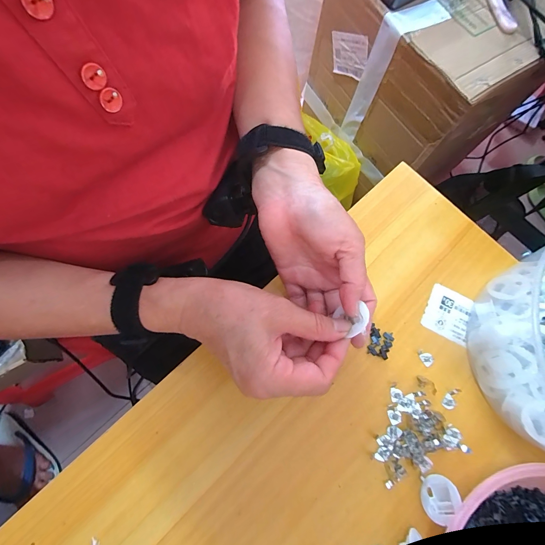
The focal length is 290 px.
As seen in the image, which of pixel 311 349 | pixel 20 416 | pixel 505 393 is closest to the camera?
pixel 311 349

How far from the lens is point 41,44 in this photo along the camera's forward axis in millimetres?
140

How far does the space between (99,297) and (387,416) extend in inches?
10.39

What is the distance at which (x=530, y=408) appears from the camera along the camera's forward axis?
0.247 meters

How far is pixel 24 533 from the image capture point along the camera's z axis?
232 millimetres

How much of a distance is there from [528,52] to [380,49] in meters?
0.208

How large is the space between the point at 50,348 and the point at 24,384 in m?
0.335

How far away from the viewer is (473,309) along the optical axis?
0.295 m

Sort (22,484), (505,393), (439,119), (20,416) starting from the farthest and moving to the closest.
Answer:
(20,416) > (22,484) > (439,119) > (505,393)

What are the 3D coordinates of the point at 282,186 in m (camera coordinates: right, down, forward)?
(0.008, -0.065, 0.219)

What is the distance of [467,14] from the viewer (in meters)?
0.453

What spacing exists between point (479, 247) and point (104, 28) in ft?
1.225

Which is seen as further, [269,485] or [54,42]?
[269,485]

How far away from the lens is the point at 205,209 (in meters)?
0.261

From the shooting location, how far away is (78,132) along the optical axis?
17.3cm

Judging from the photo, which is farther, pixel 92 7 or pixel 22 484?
pixel 22 484

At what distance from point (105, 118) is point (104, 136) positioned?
0.037ft

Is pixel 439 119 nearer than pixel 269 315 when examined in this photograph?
No

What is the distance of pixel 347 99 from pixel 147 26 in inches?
21.08

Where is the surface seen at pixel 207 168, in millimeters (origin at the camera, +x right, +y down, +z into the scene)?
(-56, -89, 249)

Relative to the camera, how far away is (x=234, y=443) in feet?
0.848

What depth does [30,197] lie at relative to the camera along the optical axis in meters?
0.183

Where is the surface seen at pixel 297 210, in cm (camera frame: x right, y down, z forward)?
(1.8, -4.6, 21.3)
